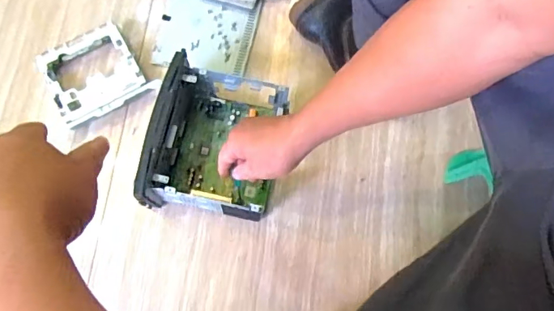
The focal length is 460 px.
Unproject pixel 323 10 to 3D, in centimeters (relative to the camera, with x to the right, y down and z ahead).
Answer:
(7.2, -22.4, 71.5)

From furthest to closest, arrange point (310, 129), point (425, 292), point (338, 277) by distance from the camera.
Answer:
1. point (338, 277)
2. point (310, 129)
3. point (425, 292)

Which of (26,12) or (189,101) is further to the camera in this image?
(26,12)

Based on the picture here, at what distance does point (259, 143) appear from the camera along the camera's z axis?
0.501 meters

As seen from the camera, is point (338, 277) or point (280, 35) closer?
point (338, 277)

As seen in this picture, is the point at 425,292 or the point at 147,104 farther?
the point at 147,104

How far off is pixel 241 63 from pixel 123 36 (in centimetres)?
19.7

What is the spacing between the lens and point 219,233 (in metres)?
0.687

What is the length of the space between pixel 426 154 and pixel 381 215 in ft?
0.402

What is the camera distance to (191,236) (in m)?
0.686

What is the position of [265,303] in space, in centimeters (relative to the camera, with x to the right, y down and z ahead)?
(-1.7, 21.3, 66.4)

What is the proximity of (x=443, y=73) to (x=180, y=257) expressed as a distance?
1.543 ft

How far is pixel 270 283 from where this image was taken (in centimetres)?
67.5

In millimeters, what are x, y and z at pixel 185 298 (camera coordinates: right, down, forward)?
(-132, 206, 664)

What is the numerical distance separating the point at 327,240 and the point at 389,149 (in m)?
0.174

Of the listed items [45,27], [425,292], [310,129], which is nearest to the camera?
[425,292]

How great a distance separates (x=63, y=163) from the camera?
260 mm

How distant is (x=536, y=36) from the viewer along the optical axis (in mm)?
318

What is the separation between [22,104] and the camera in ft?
2.468

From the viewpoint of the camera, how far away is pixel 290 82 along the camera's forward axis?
0.756 metres

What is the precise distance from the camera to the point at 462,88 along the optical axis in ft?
1.225

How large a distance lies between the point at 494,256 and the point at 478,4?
0.183 meters

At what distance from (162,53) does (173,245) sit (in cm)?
31.6
